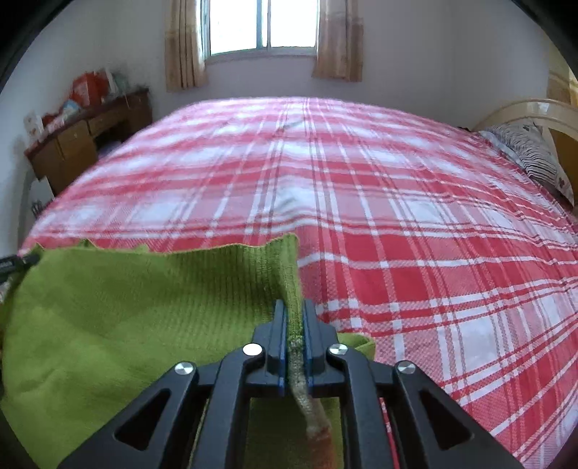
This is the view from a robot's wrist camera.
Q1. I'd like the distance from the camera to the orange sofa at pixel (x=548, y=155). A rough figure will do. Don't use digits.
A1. not found

Q2. Point to the red-and-white plaid bedspread.
A2. (x=397, y=217)

Q3. Where in the image can you see a ribbed green knit garment?
A3. (x=126, y=307)

